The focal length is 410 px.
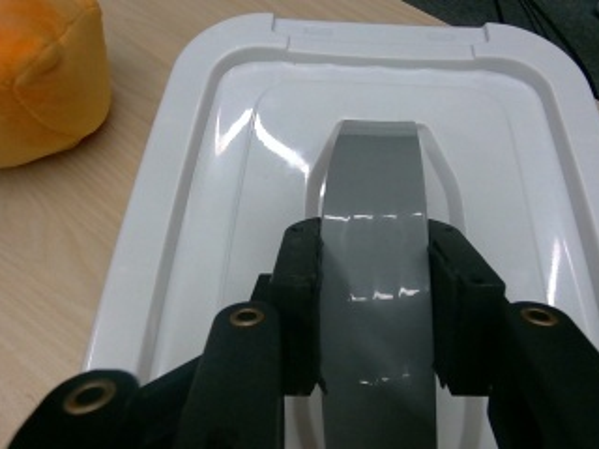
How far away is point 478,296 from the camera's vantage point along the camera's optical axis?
71 mm

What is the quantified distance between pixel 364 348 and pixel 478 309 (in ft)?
0.079

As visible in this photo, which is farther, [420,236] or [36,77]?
[36,77]

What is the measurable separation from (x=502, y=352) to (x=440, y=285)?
0.017m

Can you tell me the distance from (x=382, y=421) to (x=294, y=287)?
0.033 metres

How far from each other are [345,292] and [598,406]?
47 millimetres

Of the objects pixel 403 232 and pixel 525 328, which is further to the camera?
pixel 403 232

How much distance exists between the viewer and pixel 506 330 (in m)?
0.067

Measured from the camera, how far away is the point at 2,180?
30.7 centimetres

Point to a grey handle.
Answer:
[377,178]

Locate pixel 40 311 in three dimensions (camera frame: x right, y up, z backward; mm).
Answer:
(-160, -54, -265)

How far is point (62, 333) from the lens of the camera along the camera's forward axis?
10.15 inches

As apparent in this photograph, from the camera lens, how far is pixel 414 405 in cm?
7.8

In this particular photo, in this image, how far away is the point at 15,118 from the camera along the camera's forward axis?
0.241m

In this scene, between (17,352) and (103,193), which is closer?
(17,352)

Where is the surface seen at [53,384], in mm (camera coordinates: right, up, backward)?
(-141, -92, -245)

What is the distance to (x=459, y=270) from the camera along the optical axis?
0.075 meters

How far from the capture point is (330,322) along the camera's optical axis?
0.275ft
